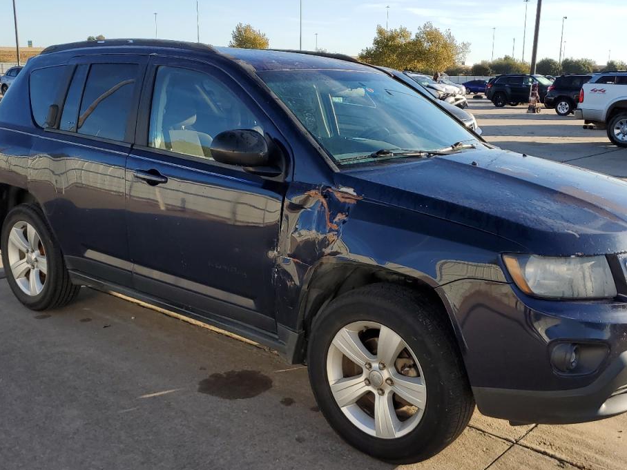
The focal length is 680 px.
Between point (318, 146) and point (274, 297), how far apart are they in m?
0.77

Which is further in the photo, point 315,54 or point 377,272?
point 315,54

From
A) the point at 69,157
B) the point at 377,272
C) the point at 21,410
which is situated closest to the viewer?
the point at 377,272

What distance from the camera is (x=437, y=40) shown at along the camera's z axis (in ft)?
241

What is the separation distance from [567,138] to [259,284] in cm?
1742

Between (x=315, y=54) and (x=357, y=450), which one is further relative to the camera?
(x=315, y=54)

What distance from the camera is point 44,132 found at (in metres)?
4.68

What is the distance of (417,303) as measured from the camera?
287cm

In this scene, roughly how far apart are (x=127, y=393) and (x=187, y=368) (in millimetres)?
429

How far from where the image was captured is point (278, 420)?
11.6ft

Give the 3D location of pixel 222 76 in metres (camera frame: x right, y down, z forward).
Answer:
(-0.48, -0.84, 3.64)

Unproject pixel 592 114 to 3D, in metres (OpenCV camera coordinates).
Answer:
(6.89, -2.97, 16.78)

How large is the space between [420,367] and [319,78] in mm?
1837

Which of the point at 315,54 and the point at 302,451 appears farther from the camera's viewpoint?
the point at 315,54

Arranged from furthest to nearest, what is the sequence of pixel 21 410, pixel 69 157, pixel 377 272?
pixel 69 157 > pixel 21 410 > pixel 377 272

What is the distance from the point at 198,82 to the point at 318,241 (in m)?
1.28

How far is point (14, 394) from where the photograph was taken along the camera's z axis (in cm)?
379

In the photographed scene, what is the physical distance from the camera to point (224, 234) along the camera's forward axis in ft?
11.5

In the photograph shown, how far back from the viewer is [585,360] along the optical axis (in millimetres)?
2601

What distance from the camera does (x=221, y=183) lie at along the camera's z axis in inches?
139

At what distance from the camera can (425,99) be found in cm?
458

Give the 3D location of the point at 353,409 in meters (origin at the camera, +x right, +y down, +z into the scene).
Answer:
(0.19, 0.82, 3.19)

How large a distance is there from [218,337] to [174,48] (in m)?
1.89
